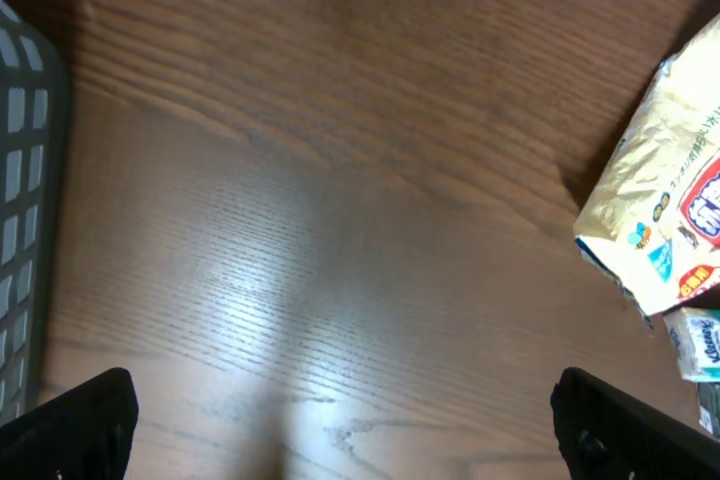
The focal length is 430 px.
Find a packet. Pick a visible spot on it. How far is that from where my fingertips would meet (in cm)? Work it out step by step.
Where the fingertips would meet: pixel (336, 394), depth: about 9.5 cm
Packet: pixel (715, 335), depth: about 31.5 cm
Ahead = object depth - fingertip depth = 31.5 - 9.5 = 22.0 cm
Right of the fingertips: about 27.7 cm
Down from the fingertips: about 3.6 cm
Total distance = sqrt(ahead^2 + right^2 + down^2) = sqrt(22.0^2 + 27.7^2 + 3.6^2) = 35.6 cm
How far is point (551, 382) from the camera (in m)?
0.36
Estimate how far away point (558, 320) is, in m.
0.34
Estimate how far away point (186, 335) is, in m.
0.34
